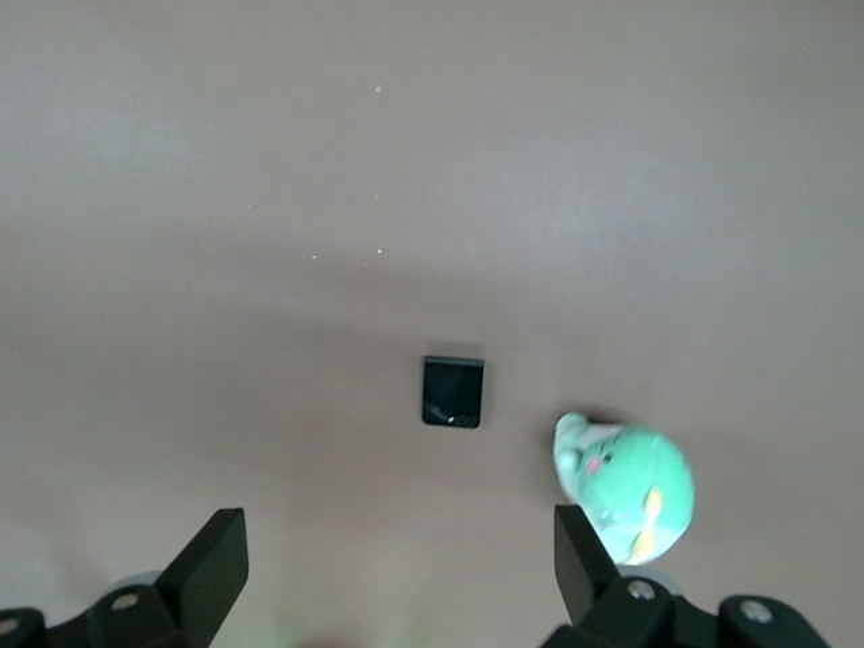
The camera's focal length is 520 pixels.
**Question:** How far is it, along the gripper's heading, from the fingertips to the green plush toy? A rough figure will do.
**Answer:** 28 centimetres more.

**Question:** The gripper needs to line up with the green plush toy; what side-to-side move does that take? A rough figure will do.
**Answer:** 18 centimetres to the right, approximately.

